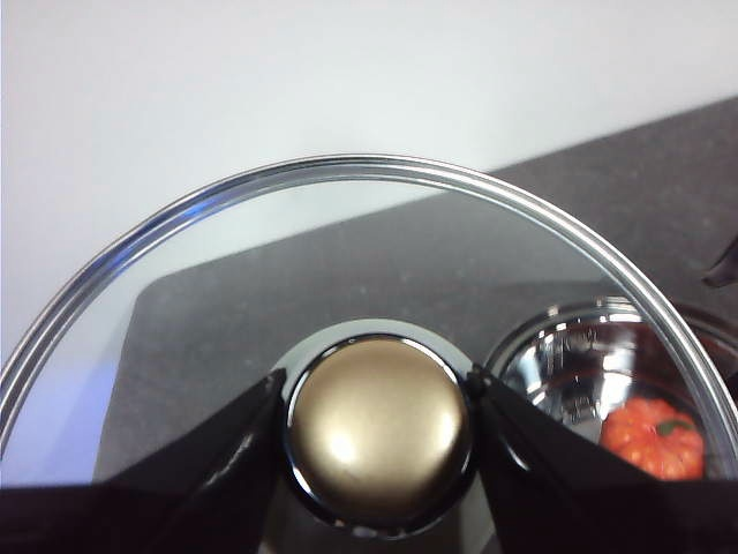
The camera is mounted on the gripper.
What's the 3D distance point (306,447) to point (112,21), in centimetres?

The distance separating point (306,447) and point (112,21) is roughly 73.8 cm.

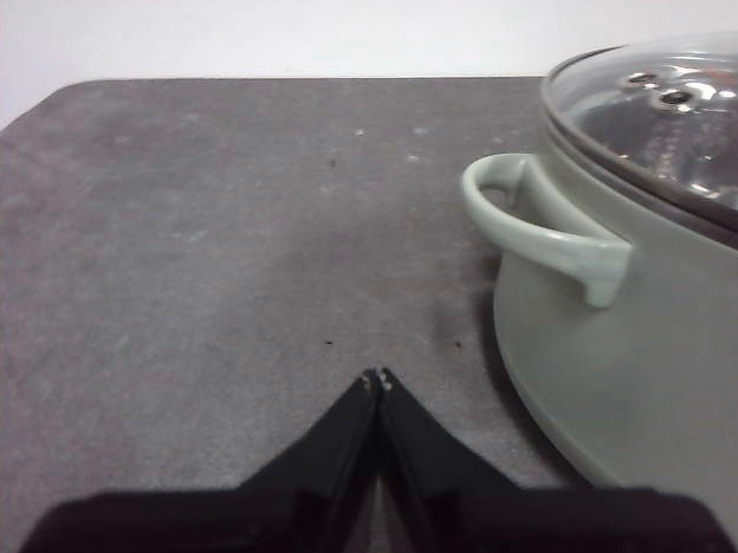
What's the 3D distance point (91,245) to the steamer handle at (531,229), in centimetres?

The distance separating point (91,245) and the steamer handle at (531,229) is roughly 33.0 cm.

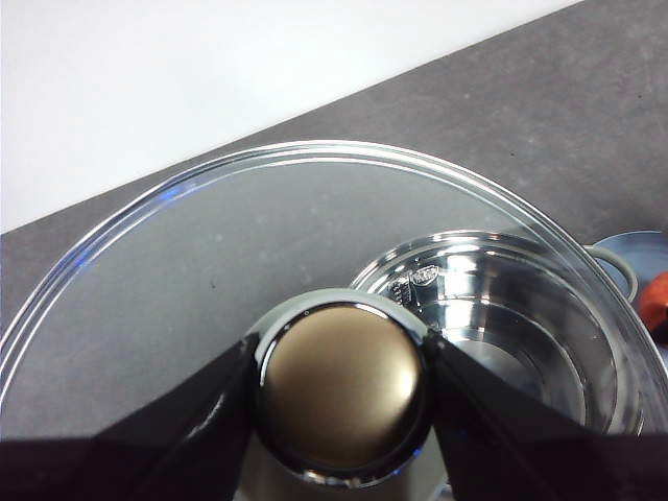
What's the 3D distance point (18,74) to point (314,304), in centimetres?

The distance separating point (18,74) and point (314,304) is roughly 70.5 cm.

